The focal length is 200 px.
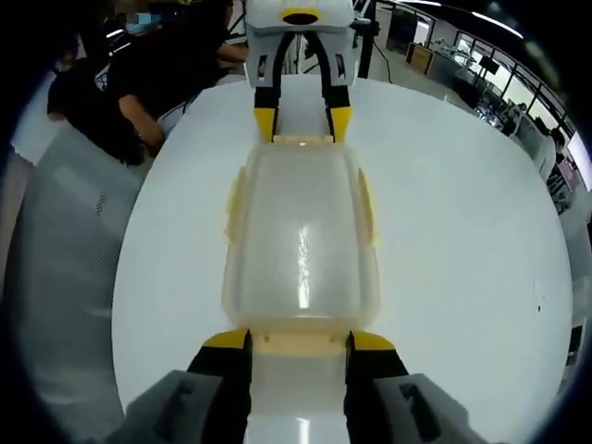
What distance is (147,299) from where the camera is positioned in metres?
0.135

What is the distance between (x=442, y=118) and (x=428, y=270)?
1.095 feet

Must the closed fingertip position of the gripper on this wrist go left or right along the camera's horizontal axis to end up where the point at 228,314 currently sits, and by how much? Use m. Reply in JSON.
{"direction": "left", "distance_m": 0.062}

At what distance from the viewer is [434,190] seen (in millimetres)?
174

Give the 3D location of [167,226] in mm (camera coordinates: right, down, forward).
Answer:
(-130, -11, 164)

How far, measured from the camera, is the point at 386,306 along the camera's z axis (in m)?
0.131

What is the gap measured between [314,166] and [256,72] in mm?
110

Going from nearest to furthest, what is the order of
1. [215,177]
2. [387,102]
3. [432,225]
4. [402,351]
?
[402,351]
[432,225]
[215,177]
[387,102]

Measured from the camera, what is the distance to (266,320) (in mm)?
117

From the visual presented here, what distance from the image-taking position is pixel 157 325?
4.95 inches

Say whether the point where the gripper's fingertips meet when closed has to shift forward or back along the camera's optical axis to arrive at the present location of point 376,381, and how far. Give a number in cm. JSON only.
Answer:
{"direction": "back", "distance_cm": 7.4}

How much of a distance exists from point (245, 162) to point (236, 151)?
0.026m

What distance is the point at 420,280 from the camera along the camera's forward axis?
13.7 cm

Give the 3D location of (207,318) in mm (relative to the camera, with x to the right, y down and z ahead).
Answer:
(-69, 63, 130)

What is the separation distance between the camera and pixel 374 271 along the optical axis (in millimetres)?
141

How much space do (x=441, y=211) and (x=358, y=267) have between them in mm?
120

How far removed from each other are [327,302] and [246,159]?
0.162m

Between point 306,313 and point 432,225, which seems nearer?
point 306,313

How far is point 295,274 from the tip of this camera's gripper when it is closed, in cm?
3.3

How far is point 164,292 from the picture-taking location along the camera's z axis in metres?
0.138

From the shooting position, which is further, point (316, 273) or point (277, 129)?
point (277, 129)

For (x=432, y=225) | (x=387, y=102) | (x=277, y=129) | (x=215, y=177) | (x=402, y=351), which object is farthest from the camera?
(x=387, y=102)

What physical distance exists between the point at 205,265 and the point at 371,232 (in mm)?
136

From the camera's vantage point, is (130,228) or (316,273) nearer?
(316,273)

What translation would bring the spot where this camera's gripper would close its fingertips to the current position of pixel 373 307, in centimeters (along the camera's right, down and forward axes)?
(4.5, -0.4, 0.3)

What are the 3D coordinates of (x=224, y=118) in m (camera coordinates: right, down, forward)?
(-0.108, -0.175, 0.234)

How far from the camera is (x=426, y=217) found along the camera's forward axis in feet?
0.526
